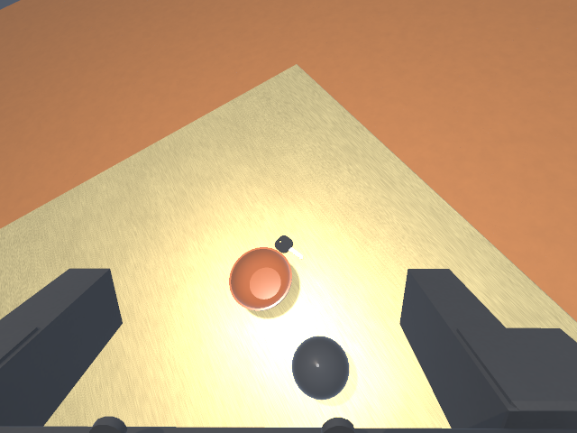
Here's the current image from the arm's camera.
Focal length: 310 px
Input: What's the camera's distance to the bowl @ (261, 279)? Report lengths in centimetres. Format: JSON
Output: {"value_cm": 47.6}
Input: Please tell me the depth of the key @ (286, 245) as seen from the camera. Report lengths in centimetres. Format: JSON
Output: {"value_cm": 49.6}
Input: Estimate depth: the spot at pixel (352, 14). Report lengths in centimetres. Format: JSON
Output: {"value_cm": 204.3}
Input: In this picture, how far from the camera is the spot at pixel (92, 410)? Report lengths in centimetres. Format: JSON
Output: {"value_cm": 43.3}
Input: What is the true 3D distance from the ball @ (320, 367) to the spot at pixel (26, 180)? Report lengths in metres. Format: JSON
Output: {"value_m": 2.238}
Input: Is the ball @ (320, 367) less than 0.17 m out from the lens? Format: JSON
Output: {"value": false}
